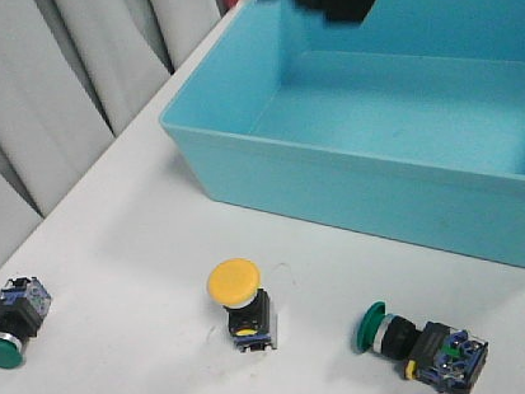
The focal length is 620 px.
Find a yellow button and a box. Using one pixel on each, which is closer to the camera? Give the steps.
Yellow button: at (234, 281), depth ≈ 41.8 cm
Box: at (435, 122), depth ≈ 54.5 cm
Compare the depths: 41.8 < 54.5
Answer: yellow button
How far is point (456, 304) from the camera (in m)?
0.440
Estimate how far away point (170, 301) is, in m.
0.522
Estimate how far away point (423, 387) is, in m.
0.411
